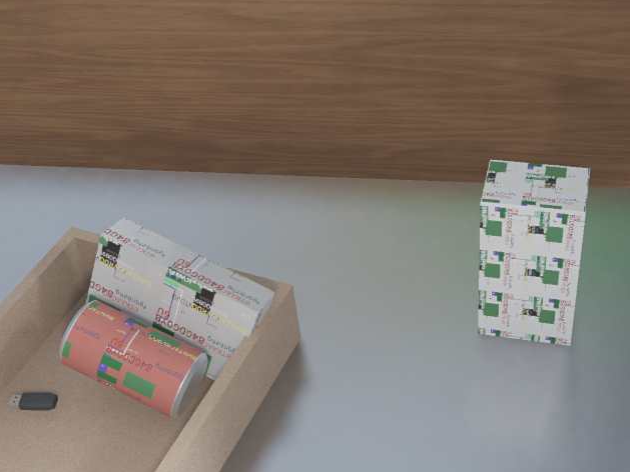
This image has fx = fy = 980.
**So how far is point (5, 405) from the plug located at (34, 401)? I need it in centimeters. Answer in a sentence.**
The vector from point (5, 405) to the plug located at (34, 401) has a length of 3.5 cm.

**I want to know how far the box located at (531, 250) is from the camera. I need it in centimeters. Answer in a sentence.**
Along the camera's viewing axis, the box located at (531, 250) is 88.0 cm out.

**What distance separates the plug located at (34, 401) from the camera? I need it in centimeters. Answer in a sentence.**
The plug located at (34, 401) appears at a camera distance of 95.1 cm.

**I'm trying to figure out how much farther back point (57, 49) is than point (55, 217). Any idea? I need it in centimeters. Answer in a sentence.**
Taking point (55, 217) as the reference, point (57, 49) is farther away by 20.7 cm.

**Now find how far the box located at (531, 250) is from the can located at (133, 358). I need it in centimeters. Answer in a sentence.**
The Euclidean distance from the can located at (133, 358) to the box located at (531, 250) measures 36.9 cm.

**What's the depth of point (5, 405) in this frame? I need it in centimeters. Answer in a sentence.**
Looking through the camera, point (5, 405) is about 96.4 cm away.

